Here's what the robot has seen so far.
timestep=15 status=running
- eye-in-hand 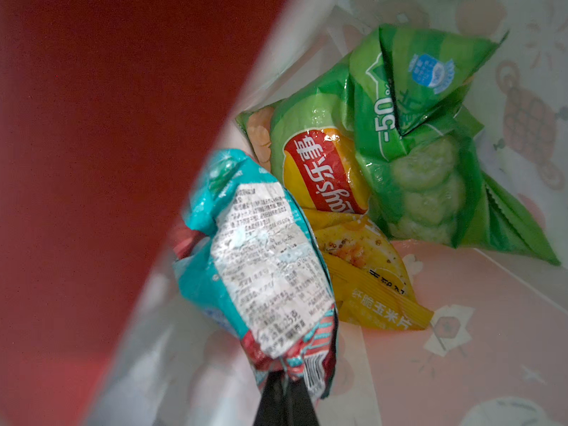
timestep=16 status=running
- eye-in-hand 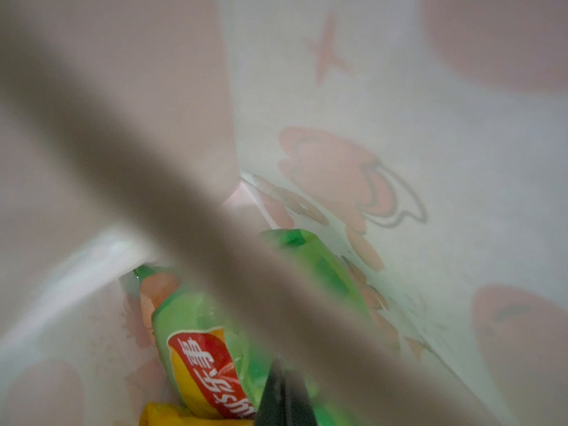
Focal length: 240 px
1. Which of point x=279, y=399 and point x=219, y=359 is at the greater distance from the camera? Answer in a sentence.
The farther one is point x=219, y=359.
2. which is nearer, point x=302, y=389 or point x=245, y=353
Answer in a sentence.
I'd say point x=302, y=389.
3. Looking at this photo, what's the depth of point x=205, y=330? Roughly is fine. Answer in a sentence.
The depth is 118 millimetres.
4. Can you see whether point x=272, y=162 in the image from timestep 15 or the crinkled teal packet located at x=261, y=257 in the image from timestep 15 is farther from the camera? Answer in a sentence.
That would be point x=272, y=162 in the image from timestep 15.
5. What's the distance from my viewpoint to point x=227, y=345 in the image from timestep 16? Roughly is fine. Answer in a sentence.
It's about 114 millimetres away.
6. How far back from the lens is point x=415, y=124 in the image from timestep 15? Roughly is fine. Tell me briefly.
140 millimetres, roughly.
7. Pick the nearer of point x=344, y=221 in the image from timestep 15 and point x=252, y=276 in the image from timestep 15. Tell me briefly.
Looks like point x=252, y=276 in the image from timestep 15.
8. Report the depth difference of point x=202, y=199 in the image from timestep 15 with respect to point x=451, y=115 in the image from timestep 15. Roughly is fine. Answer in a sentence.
That's about -35 millimetres.
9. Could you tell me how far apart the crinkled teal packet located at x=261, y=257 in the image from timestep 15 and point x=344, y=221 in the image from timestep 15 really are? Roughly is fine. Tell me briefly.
Estimated: 96 millimetres.
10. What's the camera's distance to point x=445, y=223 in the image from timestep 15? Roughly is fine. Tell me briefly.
Depth: 156 millimetres.
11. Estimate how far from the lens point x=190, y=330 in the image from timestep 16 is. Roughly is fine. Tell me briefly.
Maybe 119 millimetres.
